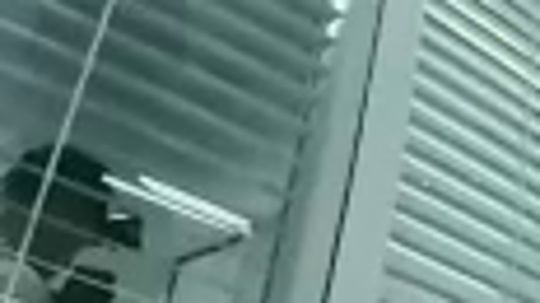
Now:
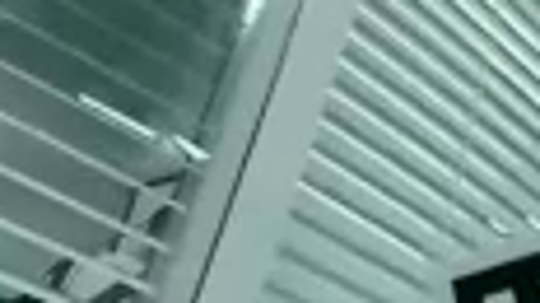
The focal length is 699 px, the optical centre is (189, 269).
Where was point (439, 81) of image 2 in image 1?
[466, 130]
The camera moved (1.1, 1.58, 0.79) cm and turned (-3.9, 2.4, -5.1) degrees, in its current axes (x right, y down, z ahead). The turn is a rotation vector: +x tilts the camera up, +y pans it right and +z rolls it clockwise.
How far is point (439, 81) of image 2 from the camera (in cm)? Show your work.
Match in image 1: (466, 130)
Lens distortion: too large to triangulate
Estimated depth ≈ 44.0 cm
